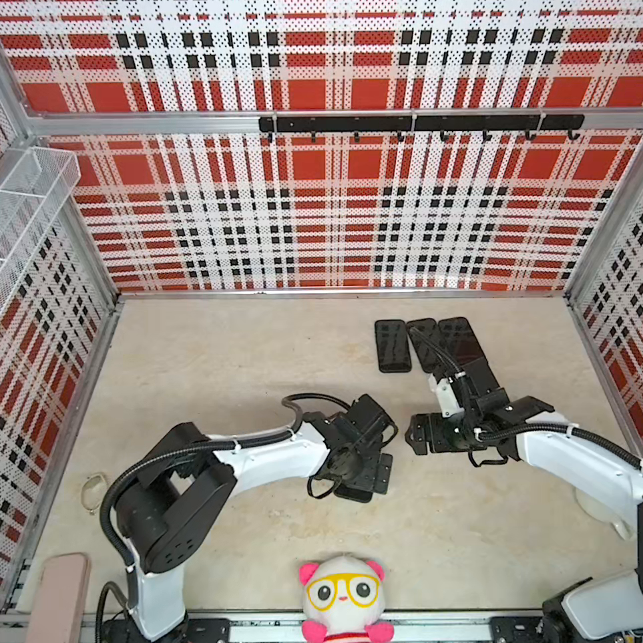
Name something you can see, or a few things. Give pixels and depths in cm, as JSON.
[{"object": "black phone case", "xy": [429, 340], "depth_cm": 112.1}, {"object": "black phone case", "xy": [392, 335], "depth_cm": 113.1}, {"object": "pink panda plush toy", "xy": [344, 594], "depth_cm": 72.2}]
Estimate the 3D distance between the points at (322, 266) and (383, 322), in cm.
22.6
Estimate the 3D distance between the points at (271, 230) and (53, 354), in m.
0.54
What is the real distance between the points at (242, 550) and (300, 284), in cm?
67.5
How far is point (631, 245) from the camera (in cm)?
105.2
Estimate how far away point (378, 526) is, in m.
0.87
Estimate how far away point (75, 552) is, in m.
0.83
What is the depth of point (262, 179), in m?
1.04
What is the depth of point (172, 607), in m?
0.62
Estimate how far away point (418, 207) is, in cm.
110.4
